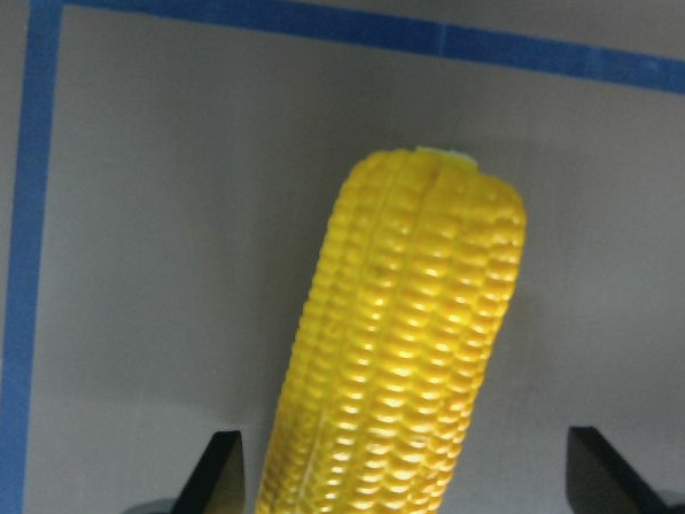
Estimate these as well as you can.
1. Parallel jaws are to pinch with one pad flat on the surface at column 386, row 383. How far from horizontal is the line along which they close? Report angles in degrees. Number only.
83
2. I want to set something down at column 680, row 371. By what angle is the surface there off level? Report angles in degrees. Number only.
0
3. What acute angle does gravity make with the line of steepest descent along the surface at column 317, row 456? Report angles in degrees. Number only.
48
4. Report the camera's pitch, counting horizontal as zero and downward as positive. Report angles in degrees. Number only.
82
